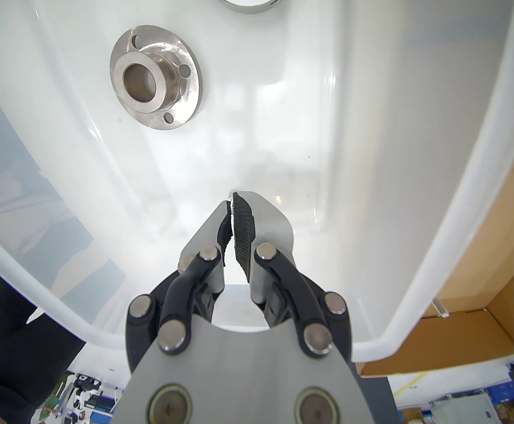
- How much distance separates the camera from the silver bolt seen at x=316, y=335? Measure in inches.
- Approx. 2.2 in.
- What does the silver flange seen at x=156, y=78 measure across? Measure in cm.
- Approx. 4.8 cm.
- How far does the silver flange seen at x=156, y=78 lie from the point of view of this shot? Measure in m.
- Approx. 0.099 m.
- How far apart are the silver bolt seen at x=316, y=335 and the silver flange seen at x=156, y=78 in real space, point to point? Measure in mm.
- Approx. 133 mm.
